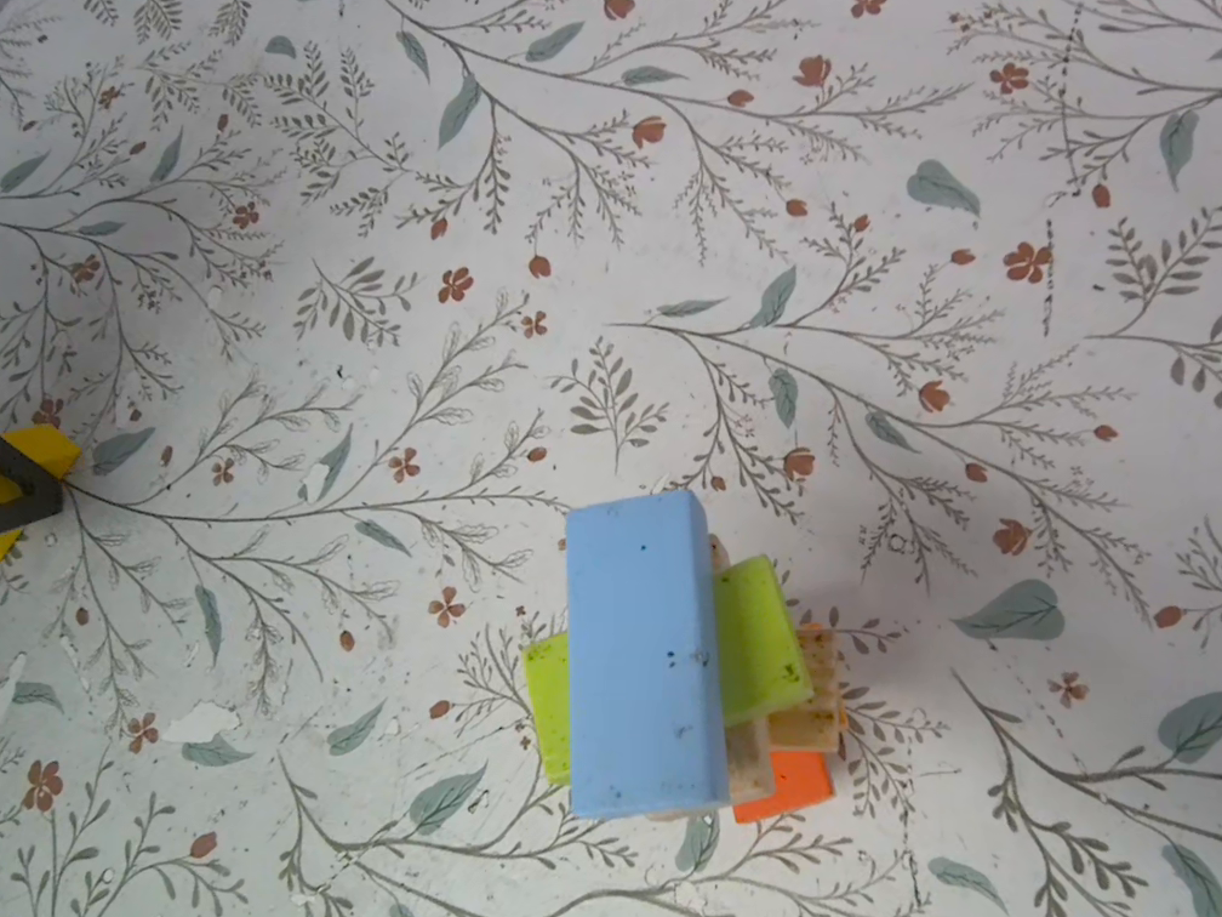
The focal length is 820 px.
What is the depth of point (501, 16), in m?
0.397
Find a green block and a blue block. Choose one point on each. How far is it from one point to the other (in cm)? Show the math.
Green block: at (761, 639), depth ≈ 17.5 cm
Blue block: at (646, 653), depth ≈ 16.3 cm
Difference across the image ≈ 2.3 cm
Depth difference = 17.5 - 16.3 = 1.2 cm
Total distance = √(difference across the image² + depth difference²) = √(2.3² + 1.2²) = 2.6 cm
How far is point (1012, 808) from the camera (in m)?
0.250
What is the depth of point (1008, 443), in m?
0.284
